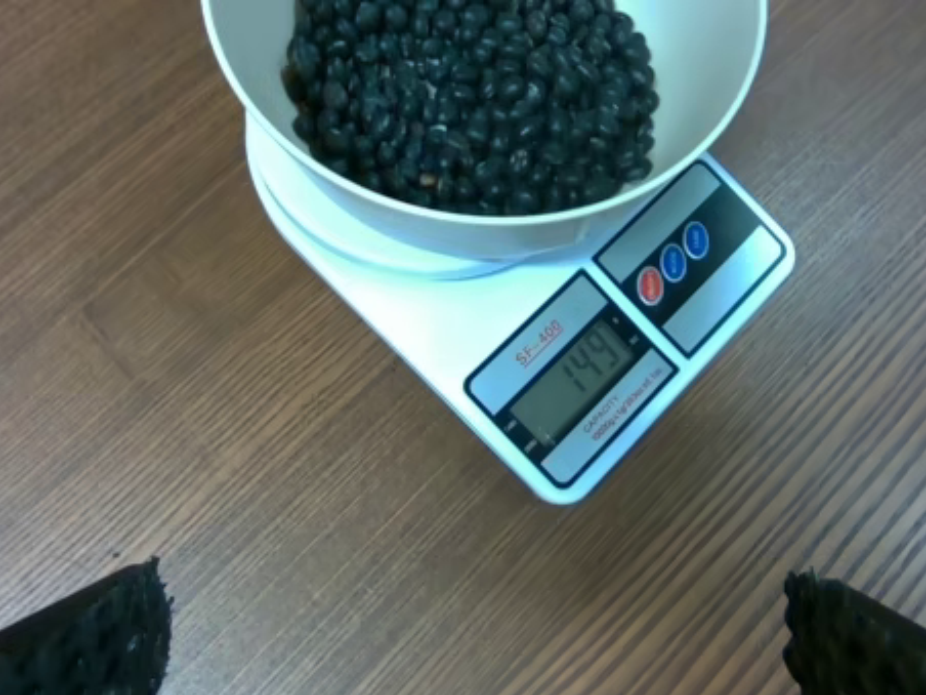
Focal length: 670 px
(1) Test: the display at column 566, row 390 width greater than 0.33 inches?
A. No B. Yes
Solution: B
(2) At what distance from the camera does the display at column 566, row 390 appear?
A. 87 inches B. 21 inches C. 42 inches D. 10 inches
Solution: D
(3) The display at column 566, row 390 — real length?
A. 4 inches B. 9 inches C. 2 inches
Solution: C
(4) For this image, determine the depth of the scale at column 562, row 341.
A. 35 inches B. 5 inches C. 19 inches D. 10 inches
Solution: D
